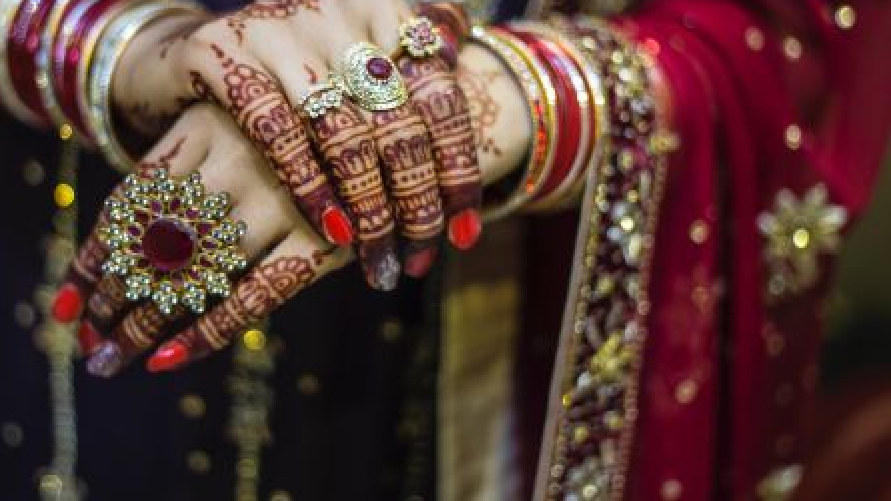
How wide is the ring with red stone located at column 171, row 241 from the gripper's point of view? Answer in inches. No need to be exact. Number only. 2
